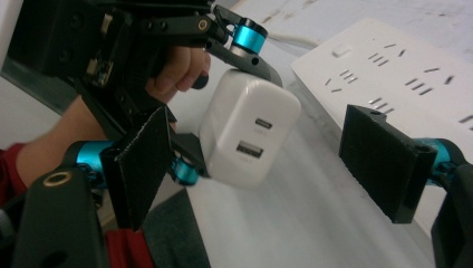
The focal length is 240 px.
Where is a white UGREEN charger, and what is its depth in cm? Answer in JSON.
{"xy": [253, 109], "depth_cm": 10.3}
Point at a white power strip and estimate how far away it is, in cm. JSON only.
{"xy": [373, 69], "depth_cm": 18.7}
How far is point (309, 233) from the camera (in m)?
0.17
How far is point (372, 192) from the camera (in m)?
0.09
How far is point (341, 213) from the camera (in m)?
0.17
